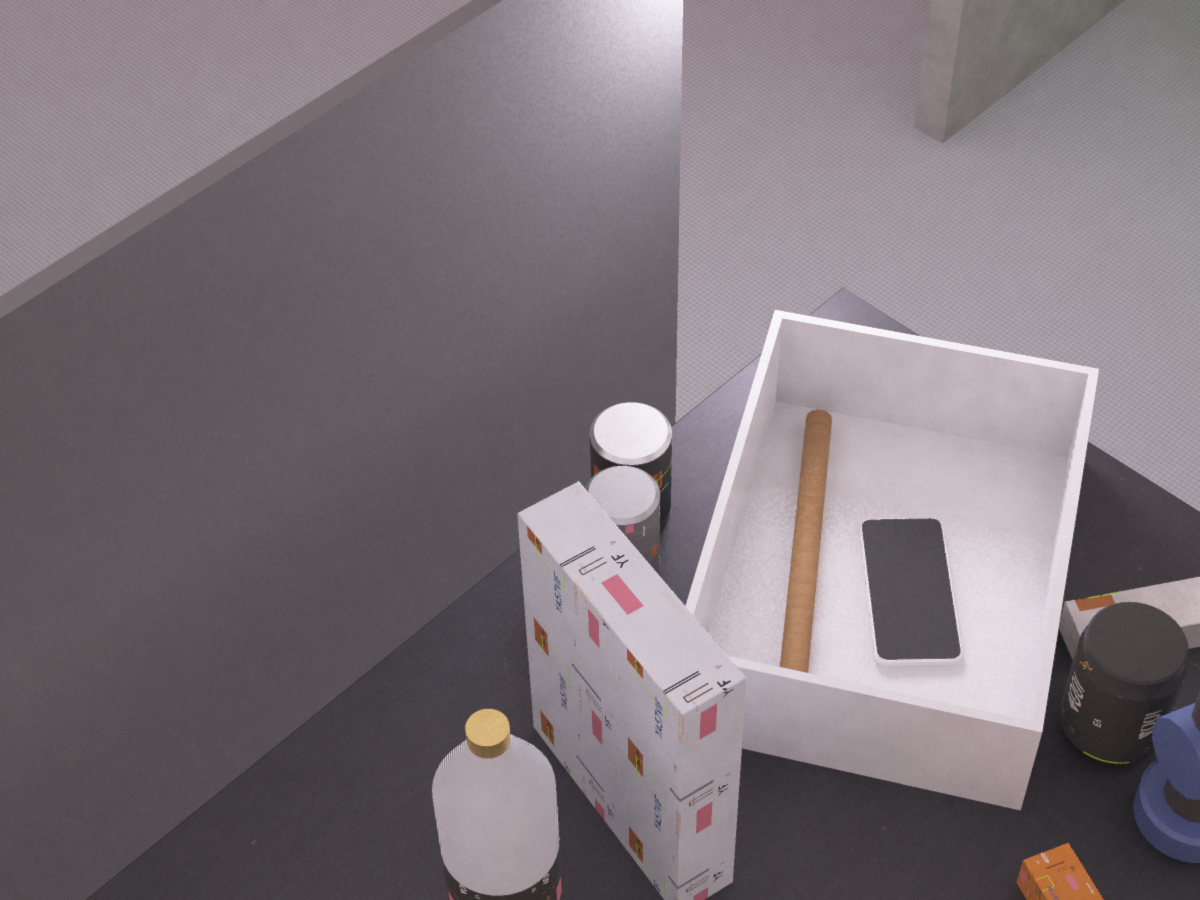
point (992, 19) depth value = 3.23m
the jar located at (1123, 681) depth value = 1.63m
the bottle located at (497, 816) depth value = 1.41m
